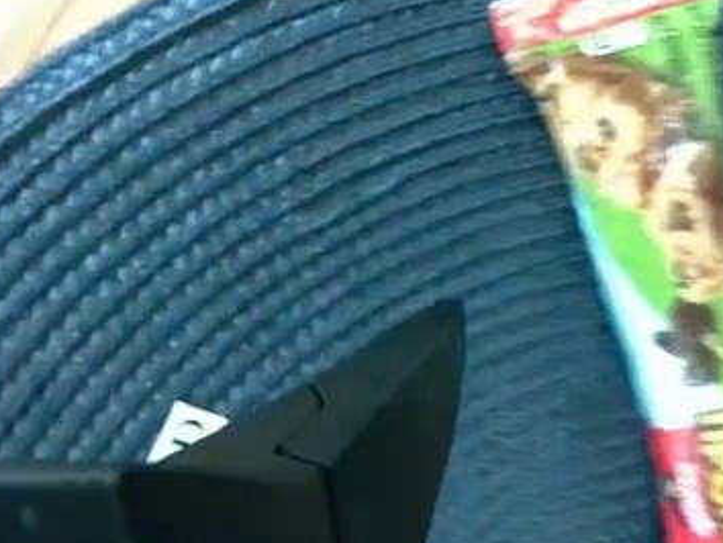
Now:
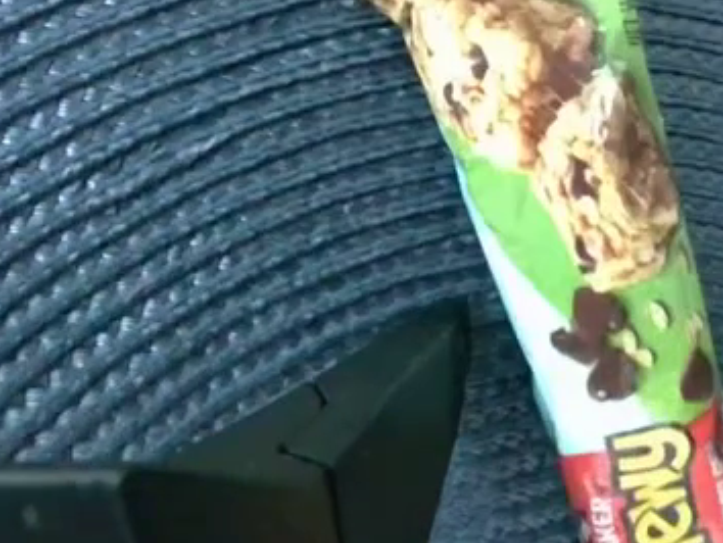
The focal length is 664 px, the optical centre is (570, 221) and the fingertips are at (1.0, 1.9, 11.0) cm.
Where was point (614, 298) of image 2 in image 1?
[705, 307]
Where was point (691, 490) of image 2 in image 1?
out of view
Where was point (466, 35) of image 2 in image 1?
[596, 109]
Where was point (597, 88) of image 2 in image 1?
[696, 149]
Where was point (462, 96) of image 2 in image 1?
[592, 154]
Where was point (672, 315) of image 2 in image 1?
out of view
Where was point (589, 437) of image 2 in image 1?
[680, 415]
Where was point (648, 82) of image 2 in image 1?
out of view
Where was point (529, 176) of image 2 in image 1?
[643, 214]
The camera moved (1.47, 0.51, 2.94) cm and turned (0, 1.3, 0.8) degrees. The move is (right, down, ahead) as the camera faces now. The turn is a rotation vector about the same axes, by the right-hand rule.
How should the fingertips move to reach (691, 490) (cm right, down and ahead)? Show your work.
Same point in image 1: out of view, so can't triangulate
Depth by eye: about 11.0 cm
Right of the camera = (x - centre x) * depth / focal length = (691 - 570) * 11.0 / 664 = 2.0 cm
Down from the camera = (y - centre y) * depth / focal length = (490 - 221) * 11.0 / 664 = 4.5 cm
From the fingertips = (right, down, depth) - fingertips = (2.0, 4.5, 11.0) - (1.0, 1.9, 11.0) = (1.0, 2.6, 0.0) cm
Between the fingers? no
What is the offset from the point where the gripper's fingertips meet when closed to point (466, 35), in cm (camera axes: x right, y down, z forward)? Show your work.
Same point in image 1: (596, 109)
Lens distortion: small
With the camera's turn undone = (596, 109) rotated by (0, -1.3, -0.8) degrees = (579, 109)
Parallax in x = 579 - 466 = 113 px
Pixels from centre = 579 - 570 = 9 px
Depth = (focal length * move right - pixels from centre * move ahead) / parallax = (664 * 1.47 - 9 * 2.94) / 113 = (976.08 - 26.46) / 113 = 949.62 / 113 = 8.4 cm
Right of the camera = (x - centre x) * depth / focal length = (466 - 570) * 8.4 / 664 = -1.3 cm
Down from the camera = (y - centre y) * depth / focal length = (35 - 221) * 8.4 / 664 = -2.4 cm
From the fingertips = (right, down, depth) - fingertips = (-1.3, -2.4, 8.4) - (1.0, 1.9, 11.0) = (-2.3, -4.3, -2.6) cm
Between the fingers? no
